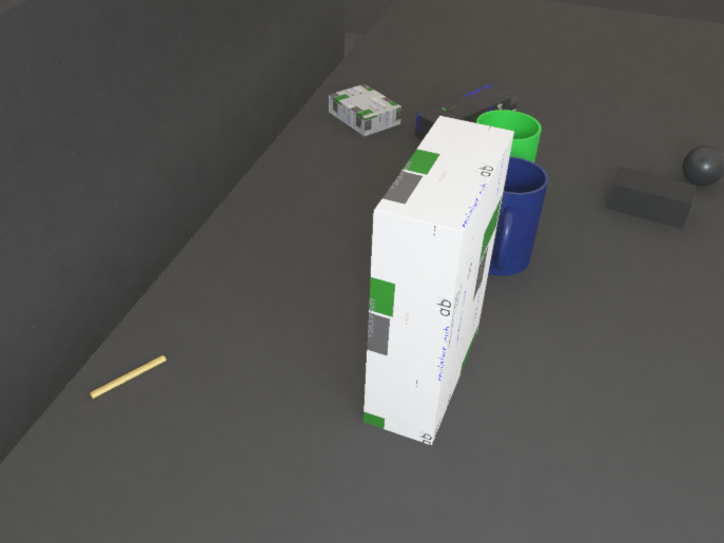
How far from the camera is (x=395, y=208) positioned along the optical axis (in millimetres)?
507

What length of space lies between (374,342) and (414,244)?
0.110 metres

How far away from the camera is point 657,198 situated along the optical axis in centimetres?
89.5

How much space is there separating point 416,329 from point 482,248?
9.8cm

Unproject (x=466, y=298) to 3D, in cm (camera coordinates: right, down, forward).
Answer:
(8.6, 2.3, 59.5)

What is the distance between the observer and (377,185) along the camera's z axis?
960 mm

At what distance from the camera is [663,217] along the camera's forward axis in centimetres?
90.5

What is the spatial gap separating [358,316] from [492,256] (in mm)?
168

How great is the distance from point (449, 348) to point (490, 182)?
0.440ft

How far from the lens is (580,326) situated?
0.760m

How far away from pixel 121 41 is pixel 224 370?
458 millimetres

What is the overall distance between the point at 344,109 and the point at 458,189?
0.585 meters

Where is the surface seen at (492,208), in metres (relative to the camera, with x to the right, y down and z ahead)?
(0.108, -0.052, 0.601)

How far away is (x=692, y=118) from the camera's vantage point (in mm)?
1136

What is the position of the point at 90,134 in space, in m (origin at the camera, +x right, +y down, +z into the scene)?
(-0.328, -0.165, 0.873)

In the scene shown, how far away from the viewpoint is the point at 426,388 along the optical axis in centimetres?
59.4

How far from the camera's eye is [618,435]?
0.650 metres

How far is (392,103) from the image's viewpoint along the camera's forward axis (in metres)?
1.078
